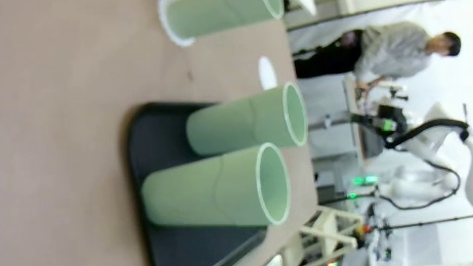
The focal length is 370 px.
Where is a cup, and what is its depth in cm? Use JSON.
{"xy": [239, 188], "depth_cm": 36.4}
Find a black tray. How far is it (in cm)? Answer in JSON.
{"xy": [190, 256], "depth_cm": 50.5}
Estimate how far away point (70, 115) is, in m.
0.35
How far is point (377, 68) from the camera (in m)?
2.15
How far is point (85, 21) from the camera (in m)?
0.38
